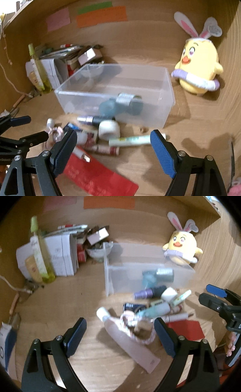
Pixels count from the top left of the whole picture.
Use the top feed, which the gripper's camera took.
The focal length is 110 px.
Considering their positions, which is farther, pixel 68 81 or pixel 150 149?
pixel 68 81

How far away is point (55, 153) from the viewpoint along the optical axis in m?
0.07

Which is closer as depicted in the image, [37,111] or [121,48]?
[37,111]

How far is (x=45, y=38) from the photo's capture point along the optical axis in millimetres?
406

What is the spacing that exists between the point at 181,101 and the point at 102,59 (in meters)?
0.34

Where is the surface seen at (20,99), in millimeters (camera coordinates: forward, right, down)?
(348, -464, 1)

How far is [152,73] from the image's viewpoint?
0.31 metres

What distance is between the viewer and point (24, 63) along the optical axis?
1.146 feet

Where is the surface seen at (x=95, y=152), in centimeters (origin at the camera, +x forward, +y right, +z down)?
(18.2, -4.5, 10.3)

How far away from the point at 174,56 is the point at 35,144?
479mm

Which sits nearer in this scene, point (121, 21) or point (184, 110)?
point (184, 110)

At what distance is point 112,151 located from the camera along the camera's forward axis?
171mm

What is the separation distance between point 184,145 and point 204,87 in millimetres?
152

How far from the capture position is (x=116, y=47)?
1.310ft

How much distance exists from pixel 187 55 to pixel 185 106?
14.5 centimetres

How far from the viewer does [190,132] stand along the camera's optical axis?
0.20 meters

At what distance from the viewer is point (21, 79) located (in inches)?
13.74

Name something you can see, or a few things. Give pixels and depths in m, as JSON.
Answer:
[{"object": "teal bottle", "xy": [108, 106], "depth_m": 0.215}, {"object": "wooden desk", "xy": [194, 127], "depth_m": 0.204}]
